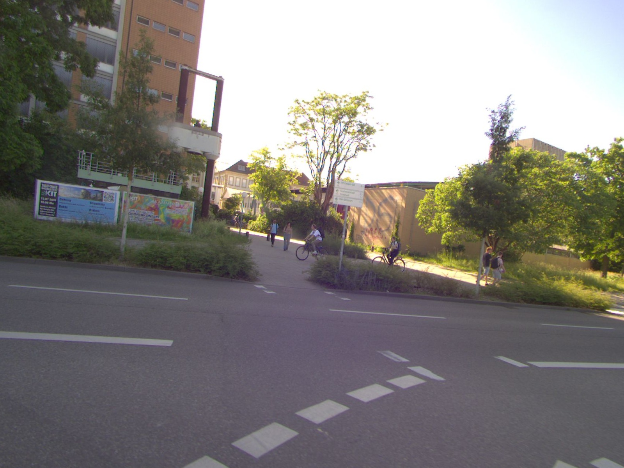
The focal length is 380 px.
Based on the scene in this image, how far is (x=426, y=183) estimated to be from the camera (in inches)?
2095

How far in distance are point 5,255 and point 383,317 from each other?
374 inches

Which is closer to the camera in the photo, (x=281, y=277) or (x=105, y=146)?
(x=105, y=146)

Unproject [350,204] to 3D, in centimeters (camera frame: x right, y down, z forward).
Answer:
(125, -93, 1245)

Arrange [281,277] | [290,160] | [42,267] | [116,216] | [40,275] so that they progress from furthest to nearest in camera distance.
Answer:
[290,160] > [116,216] > [281,277] > [42,267] > [40,275]

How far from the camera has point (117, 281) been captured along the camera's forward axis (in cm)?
909

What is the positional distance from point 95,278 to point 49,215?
12108 mm

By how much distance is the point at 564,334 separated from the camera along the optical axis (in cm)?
890

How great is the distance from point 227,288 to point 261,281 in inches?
76.8

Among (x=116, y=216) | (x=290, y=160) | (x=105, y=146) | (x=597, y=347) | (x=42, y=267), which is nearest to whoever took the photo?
(x=597, y=347)

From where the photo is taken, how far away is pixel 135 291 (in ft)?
26.9

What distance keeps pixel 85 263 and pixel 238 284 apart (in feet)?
13.0

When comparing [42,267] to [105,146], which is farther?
[105,146]

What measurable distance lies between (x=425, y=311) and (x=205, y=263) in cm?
629

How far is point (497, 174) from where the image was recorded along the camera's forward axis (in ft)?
42.5

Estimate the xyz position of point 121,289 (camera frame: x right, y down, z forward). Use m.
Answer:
(-3.94, 1.11, 8.23)

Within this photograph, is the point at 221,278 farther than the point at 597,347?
Yes

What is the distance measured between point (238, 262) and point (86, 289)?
14.2 feet

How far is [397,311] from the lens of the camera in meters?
9.56

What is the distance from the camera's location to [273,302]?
28.4ft

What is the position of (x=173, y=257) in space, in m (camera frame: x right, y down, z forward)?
(-3.85, 0.66, 11.02)

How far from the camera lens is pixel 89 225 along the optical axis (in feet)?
57.7

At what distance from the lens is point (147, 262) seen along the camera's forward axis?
1085 centimetres
